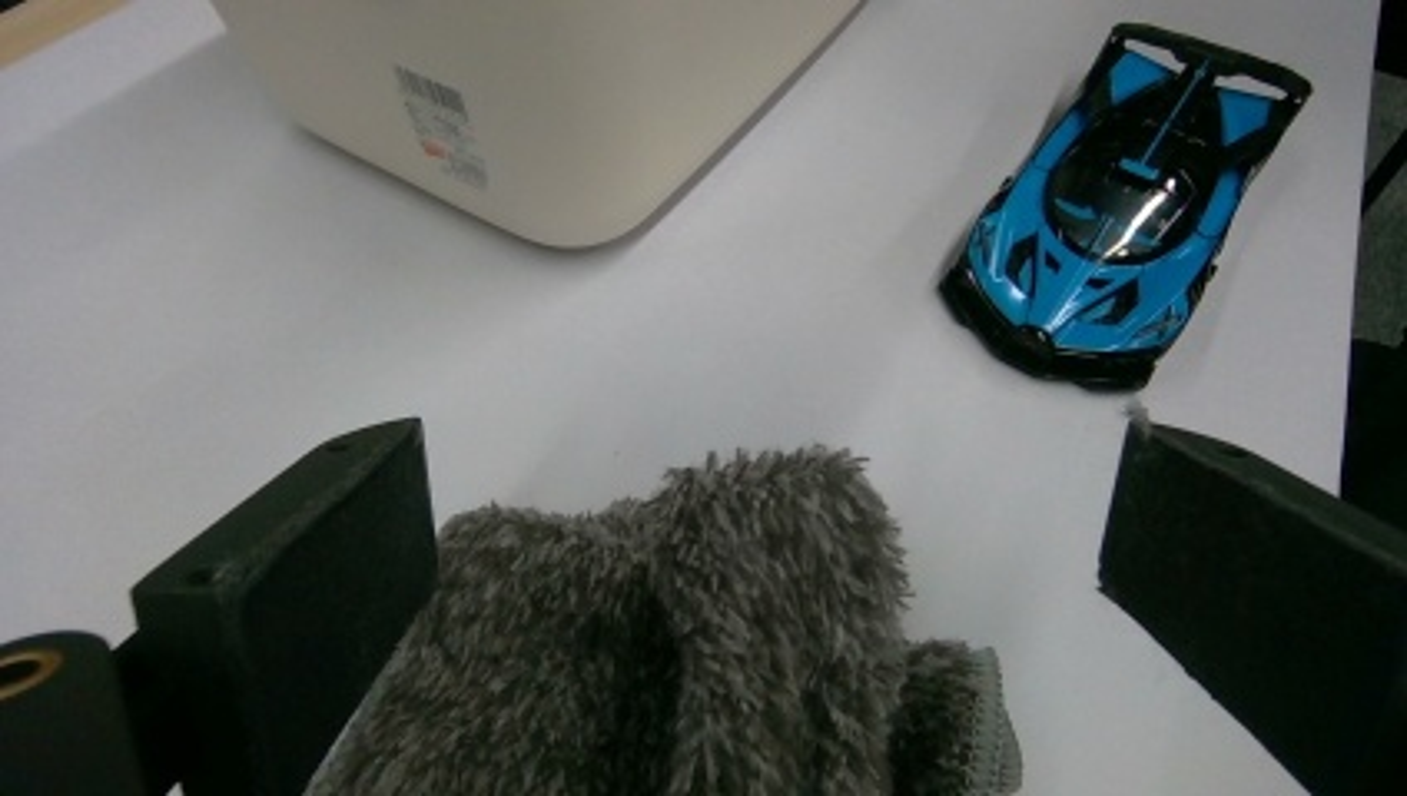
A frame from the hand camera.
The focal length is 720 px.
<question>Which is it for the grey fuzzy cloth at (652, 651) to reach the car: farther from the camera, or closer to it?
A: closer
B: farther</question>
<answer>B: farther</answer>
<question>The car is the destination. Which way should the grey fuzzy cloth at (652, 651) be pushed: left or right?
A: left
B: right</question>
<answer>B: right</answer>
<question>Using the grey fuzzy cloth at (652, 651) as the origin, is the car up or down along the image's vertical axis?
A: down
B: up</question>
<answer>B: up</answer>
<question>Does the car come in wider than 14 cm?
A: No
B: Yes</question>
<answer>A: No</answer>
